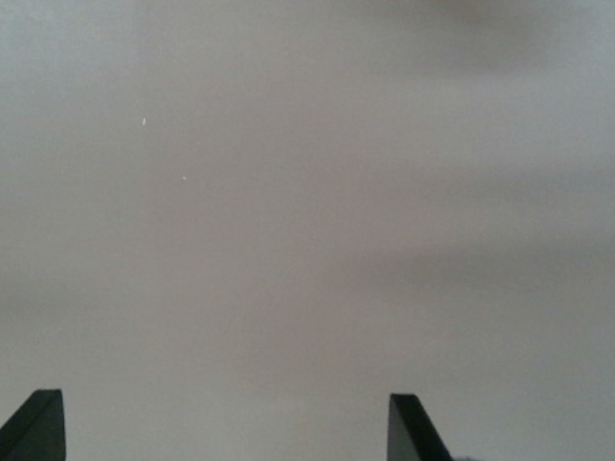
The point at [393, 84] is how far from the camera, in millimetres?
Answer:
531 mm.
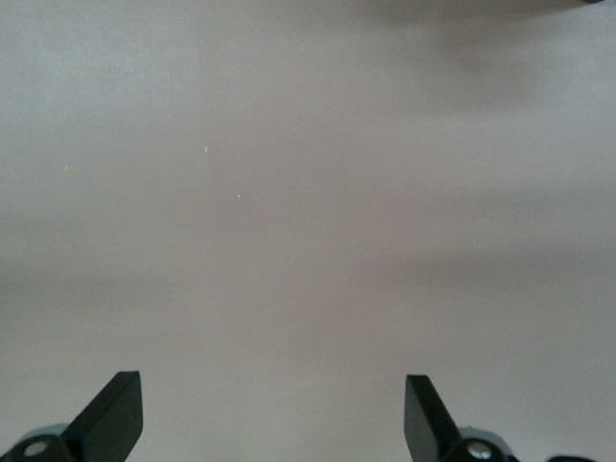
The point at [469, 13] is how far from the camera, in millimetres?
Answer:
495 mm.
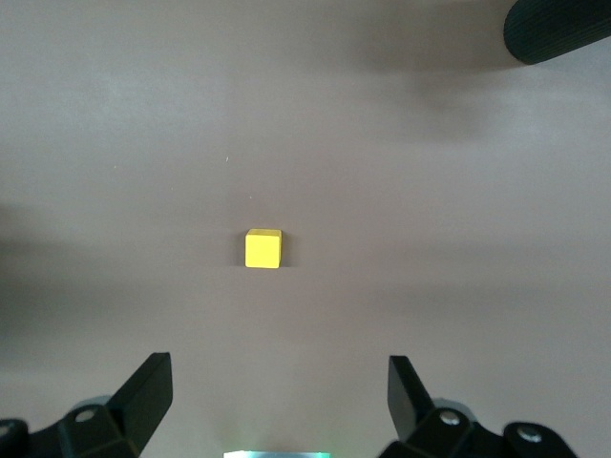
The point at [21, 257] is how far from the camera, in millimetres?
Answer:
589 mm.
